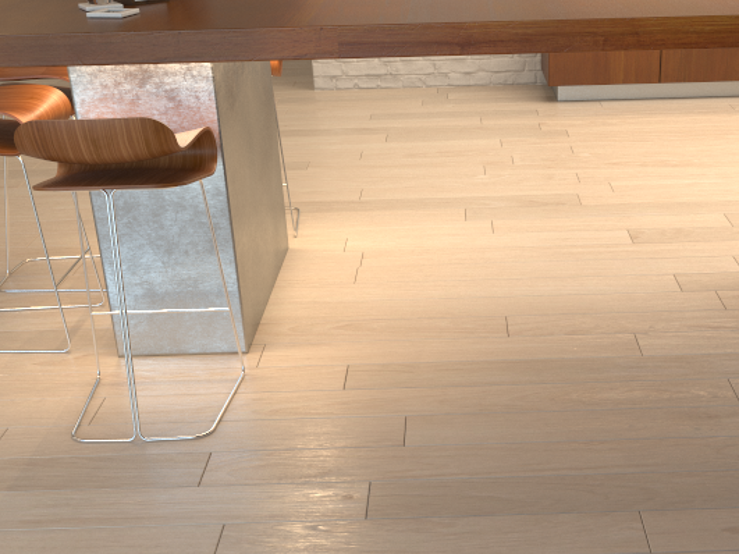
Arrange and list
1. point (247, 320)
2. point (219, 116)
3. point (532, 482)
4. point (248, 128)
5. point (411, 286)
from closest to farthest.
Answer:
point (532, 482) < point (219, 116) < point (247, 320) < point (248, 128) < point (411, 286)

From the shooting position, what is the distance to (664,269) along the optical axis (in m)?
4.07

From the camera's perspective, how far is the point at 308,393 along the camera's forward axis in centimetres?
325

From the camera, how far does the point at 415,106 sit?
6.91 meters

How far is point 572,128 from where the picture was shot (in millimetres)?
6204

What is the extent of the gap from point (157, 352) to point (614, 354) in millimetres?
1302

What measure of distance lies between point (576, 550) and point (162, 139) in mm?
1295

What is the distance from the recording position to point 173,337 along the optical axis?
11.6 ft

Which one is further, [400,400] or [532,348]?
[532,348]

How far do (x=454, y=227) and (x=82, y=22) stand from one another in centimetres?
187

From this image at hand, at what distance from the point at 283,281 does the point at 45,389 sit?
101 cm

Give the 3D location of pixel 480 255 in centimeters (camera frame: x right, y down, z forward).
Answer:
(39, -7, 431)

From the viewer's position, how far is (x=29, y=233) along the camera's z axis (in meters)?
4.86

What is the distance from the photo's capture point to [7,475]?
2.89 metres

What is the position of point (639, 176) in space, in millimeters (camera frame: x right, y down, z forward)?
(1152, -427, 5256)

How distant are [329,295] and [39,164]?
2.47m

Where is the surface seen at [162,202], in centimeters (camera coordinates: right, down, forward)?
(-55, -19, 342)

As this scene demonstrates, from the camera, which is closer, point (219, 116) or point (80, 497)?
point (80, 497)

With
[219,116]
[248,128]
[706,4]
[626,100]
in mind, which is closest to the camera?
[706,4]

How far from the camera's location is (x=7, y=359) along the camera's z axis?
11.8ft

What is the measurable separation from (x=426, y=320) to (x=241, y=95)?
0.84m

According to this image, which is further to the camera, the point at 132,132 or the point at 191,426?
the point at 191,426

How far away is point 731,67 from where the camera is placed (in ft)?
22.0
